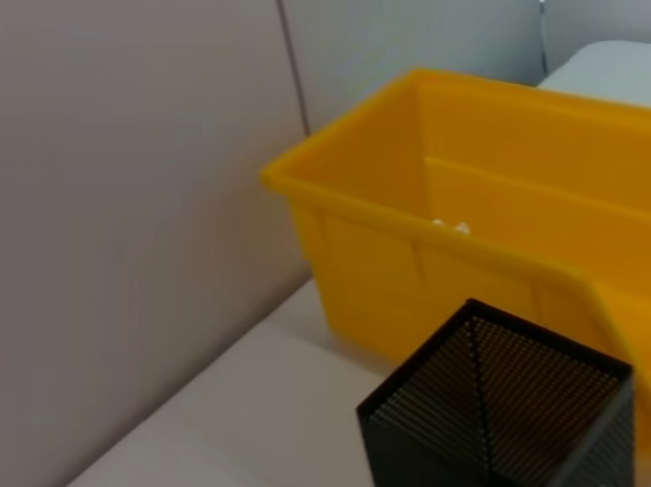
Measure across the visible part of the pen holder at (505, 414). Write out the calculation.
True size ≈ 9.2 cm
Edges: (368, 397), (633, 397)
Apparent size = 633 − 368 = 265 px
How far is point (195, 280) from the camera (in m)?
0.466
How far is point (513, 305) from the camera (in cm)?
35.5
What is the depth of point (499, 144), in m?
0.484
